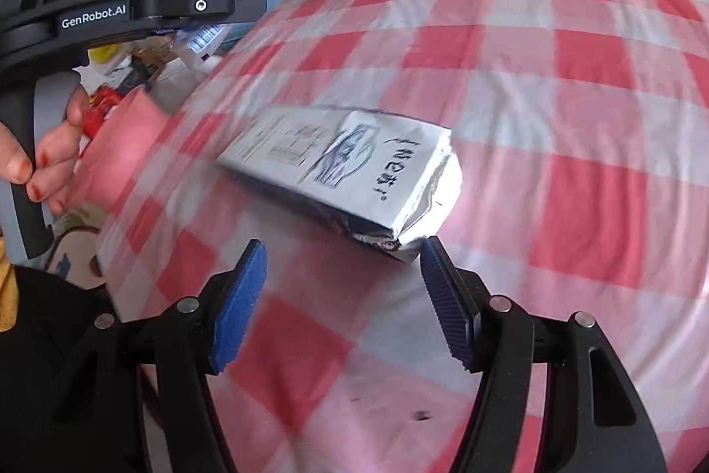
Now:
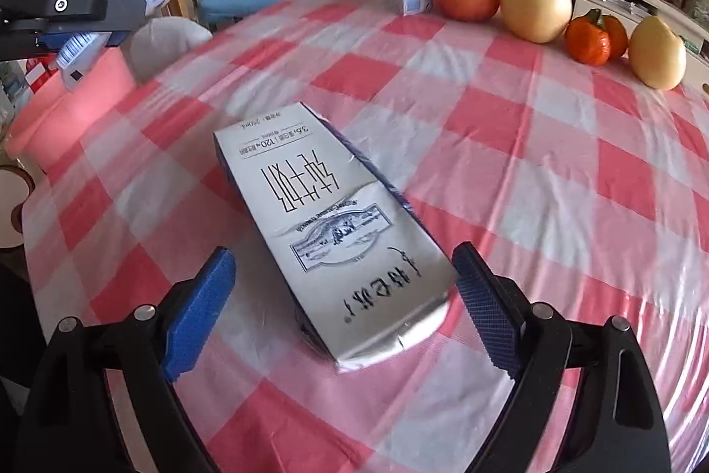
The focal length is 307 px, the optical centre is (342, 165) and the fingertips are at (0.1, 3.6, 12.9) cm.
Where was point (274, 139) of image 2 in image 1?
[263, 135]
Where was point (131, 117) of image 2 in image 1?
[168, 143]
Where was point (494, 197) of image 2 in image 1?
[445, 107]
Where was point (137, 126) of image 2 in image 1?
[174, 148]
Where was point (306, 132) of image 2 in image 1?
[285, 117]
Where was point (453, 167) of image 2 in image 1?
[408, 94]
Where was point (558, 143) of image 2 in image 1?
[509, 45]
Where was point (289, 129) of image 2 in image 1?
[271, 123]
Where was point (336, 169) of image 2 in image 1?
[320, 123]
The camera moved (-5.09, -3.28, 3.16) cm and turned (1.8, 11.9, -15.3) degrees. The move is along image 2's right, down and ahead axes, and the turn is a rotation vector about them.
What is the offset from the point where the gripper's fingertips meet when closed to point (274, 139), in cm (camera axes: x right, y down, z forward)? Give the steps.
Same point in image 1: (263, 135)
Lens distortion: small
Without the rotation = (263, 135) rotated by (-1.8, -11.9, 15.3) degrees = (202, 113)
Disparity in x = 202 - 274 = -72 px
Pixels from centre = 202 - 342 = -140 px
Depth = (focal length × move right - pixels from centre × move ahead) / disparity = (307 × (-5.09) - (-140) × 3.16) / (-72) = (-1562.63 - (-442.4)) / (-72) = -1120.23 / (-72) = 15.6 cm
Right of the camera = (x - centre x) × depth / focal length = (274 - 342) × 15.6 / 307 = -3.5 cm
Down from the camera = (y - centre y) × depth / focal length = (139 - 165) × 15.6 / 307 = -1.3 cm
From the fingertips = (right, down, depth) - fingertips = (-3.5, -1.3, 15.6) - (0.1, 3.6, 12.9) = (-3.6, -4.9, 2.7) cm
Would closing now pinch that exact spot? no
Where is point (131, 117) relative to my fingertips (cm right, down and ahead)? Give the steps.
Same point in image 1: (168, 143)
Lens distortion: too large to triangulate
Estimated depth ≈ 25.1 cm
Right of the camera ≈ -21.1 cm
Down from the camera ≈ -4.9 cm
From the fingertips = (right, down, depth) - fingertips = (-21.1, -4.9, 25.1) - (0.1, 3.6, 12.9) = (-21.2, -8.5, 12.2) cm
Would closing now pinch that exact spot? no
